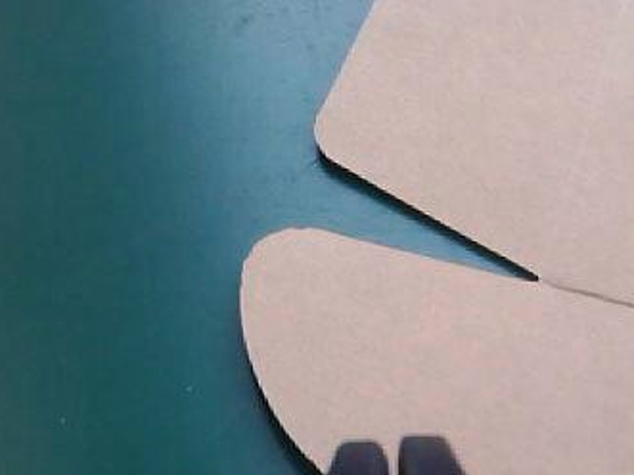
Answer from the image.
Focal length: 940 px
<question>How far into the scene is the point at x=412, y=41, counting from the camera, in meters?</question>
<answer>The distance between the camera and the point at x=412, y=41 comes out to 0.385 m.</answer>
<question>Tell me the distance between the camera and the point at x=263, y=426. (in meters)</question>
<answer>The point at x=263, y=426 lies at roughly 0.284 m from the camera.</answer>
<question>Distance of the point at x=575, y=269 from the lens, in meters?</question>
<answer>The estimated depth of the point at x=575, y=269 from the camera is 0.311 m.</answer>
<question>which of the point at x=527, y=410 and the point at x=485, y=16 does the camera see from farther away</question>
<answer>Given the point at x=527, y=410 and the point at x=485, y=16, the farther one from the lens is the point at x=485, y=16.</answer>
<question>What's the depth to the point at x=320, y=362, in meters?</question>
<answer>Measured from the camera, the point at x=320, y=362 is 0.297 m away.</answer>
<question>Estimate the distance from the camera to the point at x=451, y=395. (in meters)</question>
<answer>The camera sees the point at x=451, y=395 at a depth of 0.286 m.</answer>
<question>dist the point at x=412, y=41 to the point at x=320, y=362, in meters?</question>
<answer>A string stretched from the point at x=412, y=41 to the point at x=320, y=362 would measure 0.153 m.</answer>
